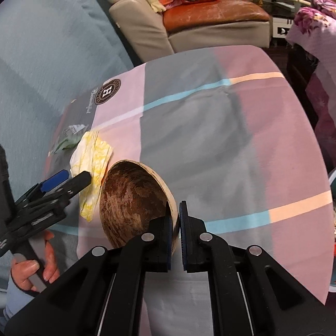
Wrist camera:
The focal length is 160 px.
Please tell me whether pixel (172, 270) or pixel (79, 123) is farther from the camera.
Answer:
pixel (79, 123)
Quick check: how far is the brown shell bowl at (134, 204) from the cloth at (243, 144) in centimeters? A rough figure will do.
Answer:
14
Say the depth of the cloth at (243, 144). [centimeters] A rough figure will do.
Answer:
18
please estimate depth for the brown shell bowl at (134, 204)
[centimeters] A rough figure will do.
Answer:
16
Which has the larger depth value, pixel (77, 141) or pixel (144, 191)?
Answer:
pixel (77, 141)
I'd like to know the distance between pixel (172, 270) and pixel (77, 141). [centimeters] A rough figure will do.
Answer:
29
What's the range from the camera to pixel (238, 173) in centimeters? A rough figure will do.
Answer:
17
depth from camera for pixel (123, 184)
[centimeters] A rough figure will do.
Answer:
16
